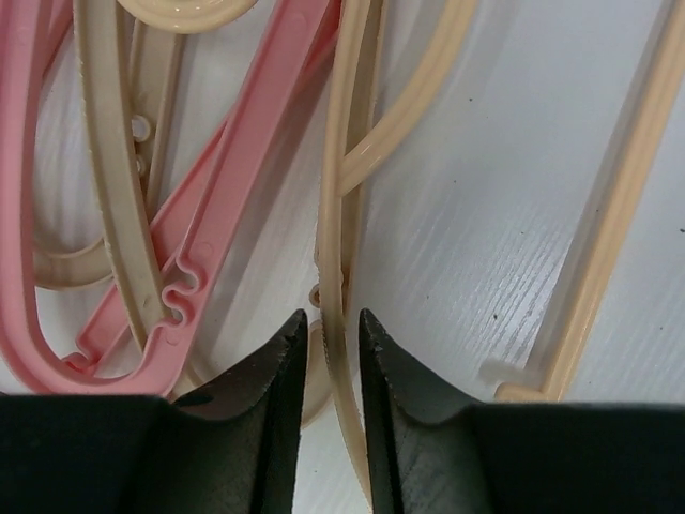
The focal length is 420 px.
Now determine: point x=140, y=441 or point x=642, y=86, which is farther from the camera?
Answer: Point x=642, y=86
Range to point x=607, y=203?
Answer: Around 147mm
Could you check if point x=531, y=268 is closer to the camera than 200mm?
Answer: Yes
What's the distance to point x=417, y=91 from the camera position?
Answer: Around 127mm
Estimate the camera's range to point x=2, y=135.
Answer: Around 151mm
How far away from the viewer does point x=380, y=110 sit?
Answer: Around 154mm
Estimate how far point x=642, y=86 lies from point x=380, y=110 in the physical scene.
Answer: Around 89mm
